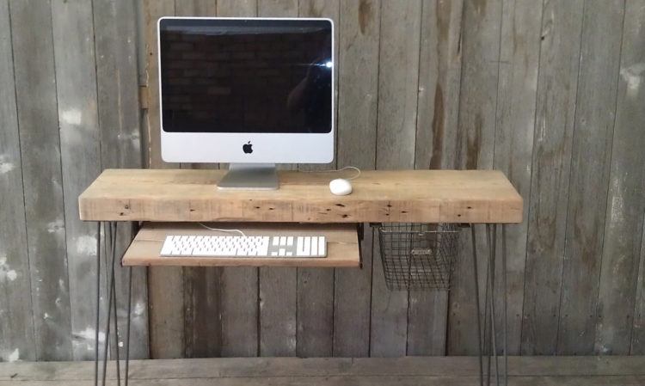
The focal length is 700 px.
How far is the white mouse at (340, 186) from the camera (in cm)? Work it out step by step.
Edges: (328, 187), (352, 187)
Actual size ≈ 6.5 cm
Size in the image = 352 − 328 = 24 px
Depth = focal length × actual size / size in the image = 700 × 6.5 / 24 = 189.6 cm
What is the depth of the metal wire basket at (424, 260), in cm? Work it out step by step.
Edges: (379, 252), (458, 252)
Actual size ≈ 27.4 cm
Size in the image = 458 − 379 = 79 px
Depth = focal length × actual size / size in the image = 700 × 27.4 / 79 = 242.8 cm
